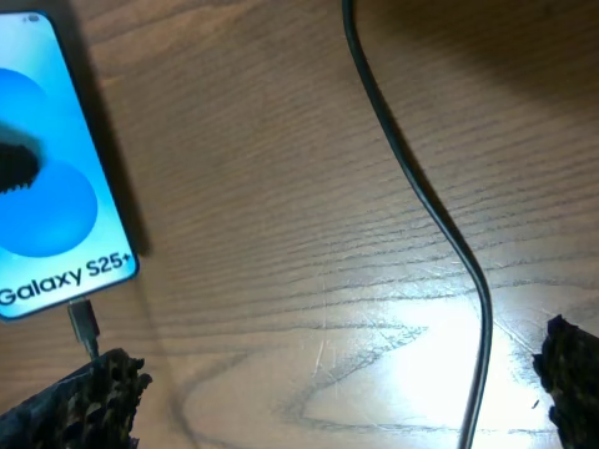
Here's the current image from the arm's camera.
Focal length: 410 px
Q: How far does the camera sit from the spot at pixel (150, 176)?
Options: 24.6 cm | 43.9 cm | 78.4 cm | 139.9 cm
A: 24.6 cm
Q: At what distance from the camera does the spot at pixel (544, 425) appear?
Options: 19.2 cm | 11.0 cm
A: 19.2 cm
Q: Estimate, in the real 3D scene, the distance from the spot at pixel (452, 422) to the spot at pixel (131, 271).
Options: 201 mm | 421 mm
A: 201 mm
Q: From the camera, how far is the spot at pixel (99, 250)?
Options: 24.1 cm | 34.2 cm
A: 24.1 cm
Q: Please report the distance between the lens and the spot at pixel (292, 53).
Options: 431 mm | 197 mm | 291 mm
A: 197 mm
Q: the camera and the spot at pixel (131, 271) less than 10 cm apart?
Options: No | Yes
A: No
